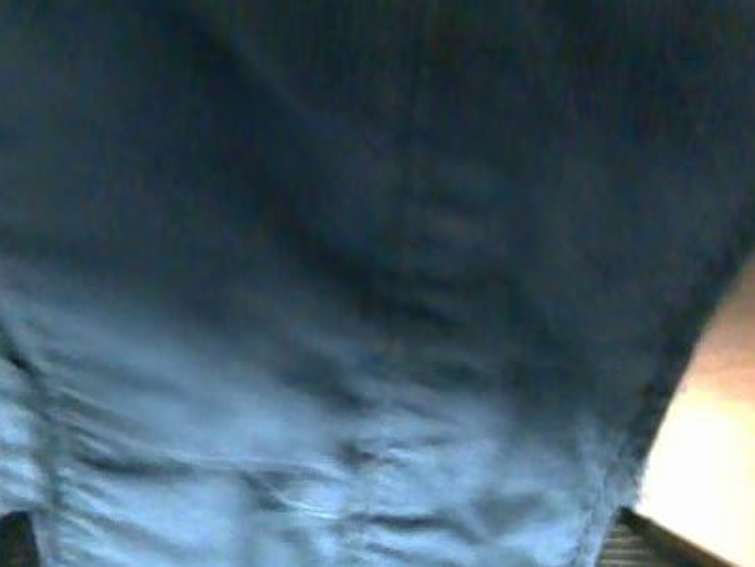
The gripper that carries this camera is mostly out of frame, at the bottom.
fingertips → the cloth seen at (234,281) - 5 centimeters
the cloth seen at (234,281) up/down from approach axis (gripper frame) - 4 centimeters up
